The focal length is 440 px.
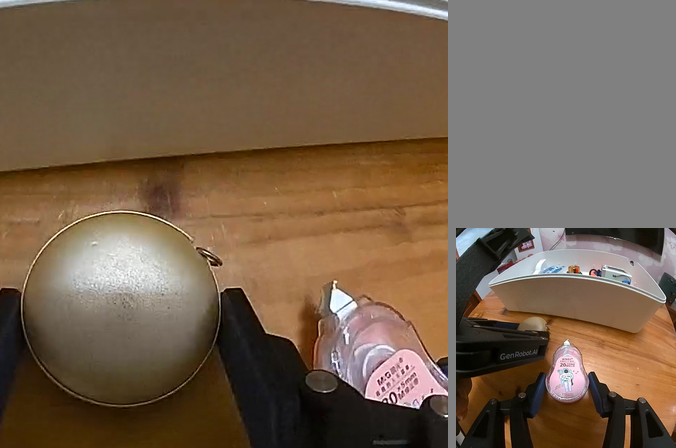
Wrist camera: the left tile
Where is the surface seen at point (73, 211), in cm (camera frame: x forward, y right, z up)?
(13.0, -4.7, 0.4)

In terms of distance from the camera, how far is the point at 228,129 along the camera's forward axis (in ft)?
0.406

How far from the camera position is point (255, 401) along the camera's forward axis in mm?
86

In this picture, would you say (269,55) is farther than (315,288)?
No

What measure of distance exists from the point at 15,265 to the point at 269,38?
0.317 ft

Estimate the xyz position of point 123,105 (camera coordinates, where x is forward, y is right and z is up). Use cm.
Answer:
(9.7, -2.3, 2.8)

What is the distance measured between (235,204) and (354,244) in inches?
1.88

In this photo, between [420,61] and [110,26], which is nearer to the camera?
[110,26]

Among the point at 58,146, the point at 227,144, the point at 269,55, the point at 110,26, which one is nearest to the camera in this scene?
the point at 110,26

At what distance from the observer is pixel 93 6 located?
0.196 ft

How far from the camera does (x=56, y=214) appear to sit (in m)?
0.128

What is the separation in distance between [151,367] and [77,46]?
7.4 cm

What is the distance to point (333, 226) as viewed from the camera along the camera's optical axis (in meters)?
0.154

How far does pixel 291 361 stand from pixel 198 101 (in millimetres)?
64

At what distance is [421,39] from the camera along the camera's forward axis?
0.293 feet

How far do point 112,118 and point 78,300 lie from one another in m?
0.045

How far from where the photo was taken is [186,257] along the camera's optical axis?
0.366 feet

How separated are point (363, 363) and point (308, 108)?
7.2cm

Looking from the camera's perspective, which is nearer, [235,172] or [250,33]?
[250,33]

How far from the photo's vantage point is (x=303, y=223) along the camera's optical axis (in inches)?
5.95

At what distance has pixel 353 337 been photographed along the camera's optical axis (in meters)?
0.117

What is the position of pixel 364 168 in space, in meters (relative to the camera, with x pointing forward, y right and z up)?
(0.166, 0.056, 0.021)

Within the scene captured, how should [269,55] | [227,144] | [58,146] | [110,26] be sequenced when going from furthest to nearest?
[227,144], [58,146], [269,55], [110,26]
